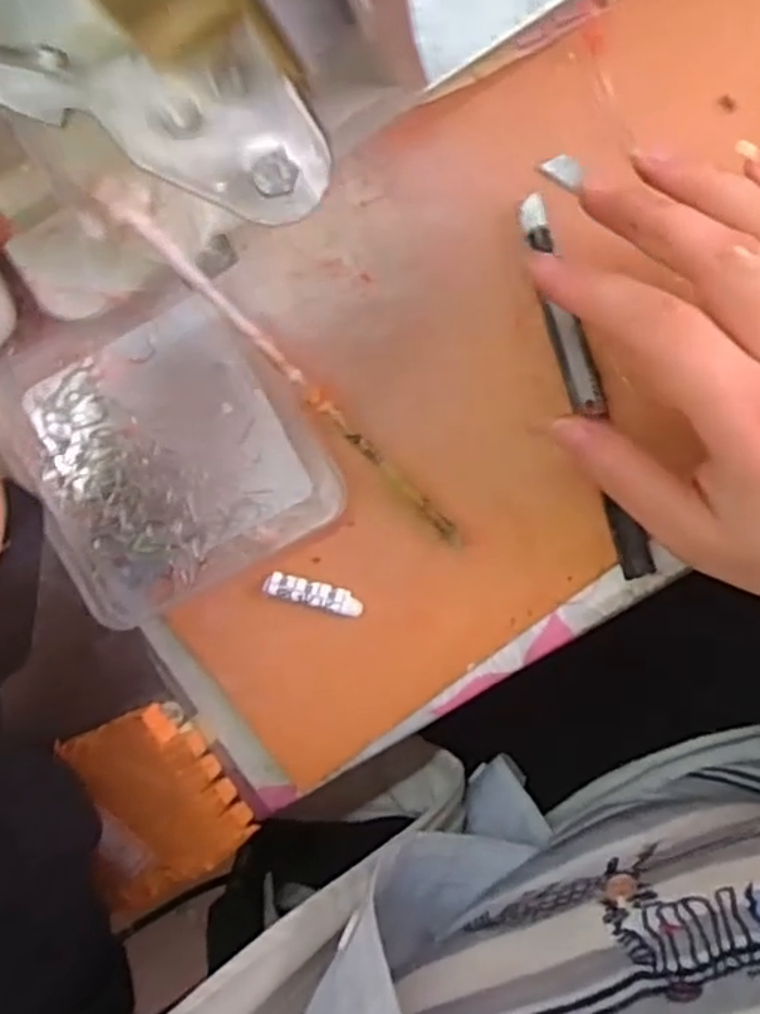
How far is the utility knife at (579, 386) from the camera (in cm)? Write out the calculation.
Edge pixels: (526, 196), (643, 578)
Actual span across the view ≈ 14.1 cm
Apparent span = √((643 - 526)² + (578 - 196)²) = 400 px
Focal length ≈ 840 px
Depth = focal length × actual span / apparent span = 840 × 14.1 / 400 = 29.6 cm
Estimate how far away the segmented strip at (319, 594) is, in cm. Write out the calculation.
Edge pixels: (263, 581), (364, 608)
Actual span across the view ≈ 3.9 cm
Apparent span = √((364 - 263)² + (608 - 581)²) = 105 px
Depth = focal length × actual span / apparent span = 840 × 3.9 / 105 = 31.2 cm
